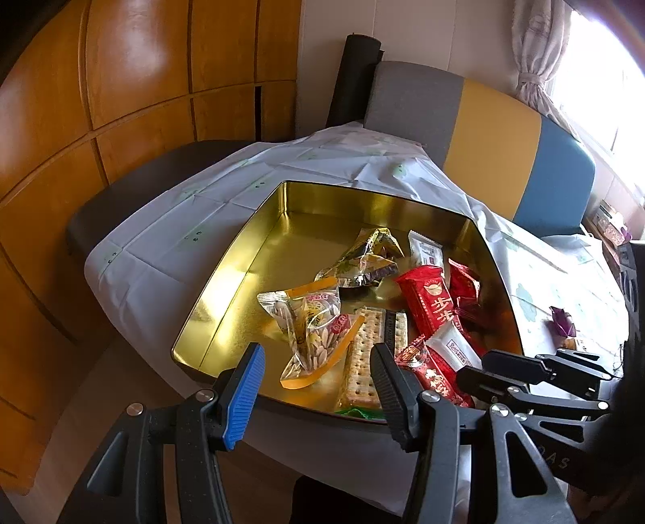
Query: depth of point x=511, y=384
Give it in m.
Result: 0.099m
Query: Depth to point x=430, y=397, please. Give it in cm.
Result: 7.2cm
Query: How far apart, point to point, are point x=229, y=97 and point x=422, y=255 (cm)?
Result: 97.9cm
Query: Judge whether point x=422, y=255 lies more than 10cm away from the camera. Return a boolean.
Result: true
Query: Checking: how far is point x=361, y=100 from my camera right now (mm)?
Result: 876mm
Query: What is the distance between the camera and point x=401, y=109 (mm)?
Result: 781mm
